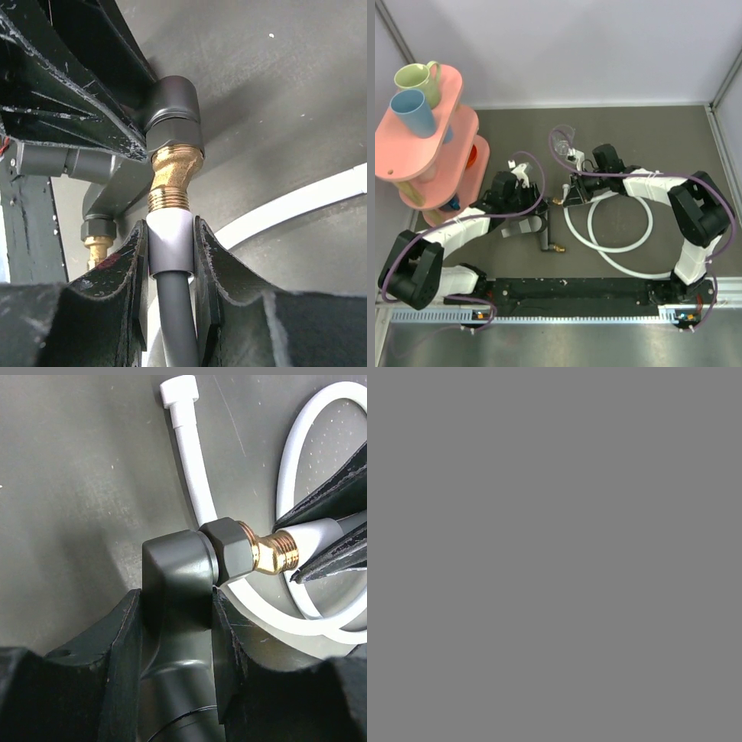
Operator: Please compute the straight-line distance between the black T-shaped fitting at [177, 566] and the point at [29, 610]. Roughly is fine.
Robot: 10 centimetres
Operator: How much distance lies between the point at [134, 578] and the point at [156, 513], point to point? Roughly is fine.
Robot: 5 centimetres
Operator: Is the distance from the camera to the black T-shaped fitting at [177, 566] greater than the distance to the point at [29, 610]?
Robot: No
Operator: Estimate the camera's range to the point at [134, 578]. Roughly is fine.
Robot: 20 centimetres
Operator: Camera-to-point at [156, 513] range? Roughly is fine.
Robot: 20 centimetres
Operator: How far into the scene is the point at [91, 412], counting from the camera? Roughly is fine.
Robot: 17 centimetres
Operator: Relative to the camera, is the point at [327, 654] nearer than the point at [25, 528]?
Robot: No
